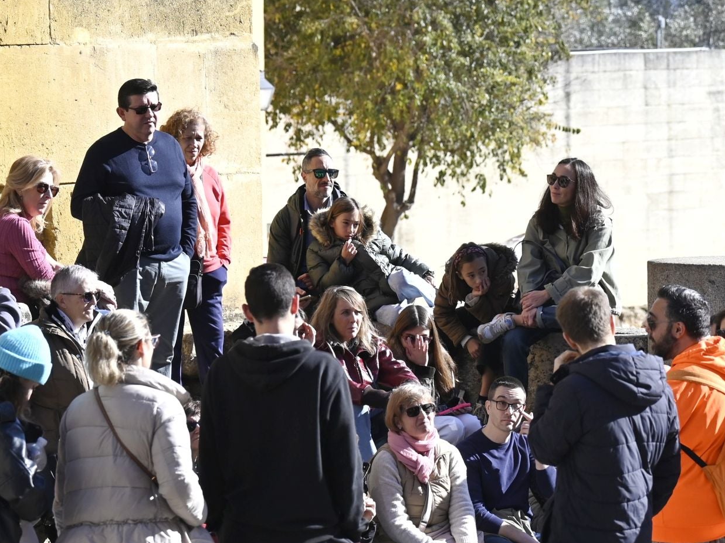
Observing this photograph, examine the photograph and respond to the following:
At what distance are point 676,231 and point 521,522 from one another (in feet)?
139

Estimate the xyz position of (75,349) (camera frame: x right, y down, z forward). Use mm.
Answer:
(-1087, 297, 11788)

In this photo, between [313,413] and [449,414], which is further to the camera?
[449,414]

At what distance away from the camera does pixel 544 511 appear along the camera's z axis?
11296 mm

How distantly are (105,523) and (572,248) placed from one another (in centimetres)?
586

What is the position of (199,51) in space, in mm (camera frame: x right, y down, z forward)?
(-870, -1174, 16553)

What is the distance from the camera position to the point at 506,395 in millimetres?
13302

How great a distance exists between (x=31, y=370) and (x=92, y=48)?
577 cm

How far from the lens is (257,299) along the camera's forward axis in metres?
10.1

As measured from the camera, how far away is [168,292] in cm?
1445

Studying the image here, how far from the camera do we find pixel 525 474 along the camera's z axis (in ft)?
44.5

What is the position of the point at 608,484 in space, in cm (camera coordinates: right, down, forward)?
(84, 73, 1064)

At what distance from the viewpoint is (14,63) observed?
15.4 m

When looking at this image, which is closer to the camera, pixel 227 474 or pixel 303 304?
pixel 227 474

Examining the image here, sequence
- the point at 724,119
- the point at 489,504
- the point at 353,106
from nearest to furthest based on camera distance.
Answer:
the point at 489,504 → the point at 353,106 → the point at 724,119

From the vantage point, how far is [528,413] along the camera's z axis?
45.7ft

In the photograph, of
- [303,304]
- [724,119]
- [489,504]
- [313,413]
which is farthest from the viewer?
[724,119]

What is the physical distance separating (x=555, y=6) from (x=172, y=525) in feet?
136

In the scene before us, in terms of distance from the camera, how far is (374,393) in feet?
46.6

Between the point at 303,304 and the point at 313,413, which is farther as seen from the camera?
the point at 303,304

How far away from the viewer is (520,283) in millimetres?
15967

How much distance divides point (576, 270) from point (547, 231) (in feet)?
1.45

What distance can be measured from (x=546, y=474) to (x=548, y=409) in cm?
283
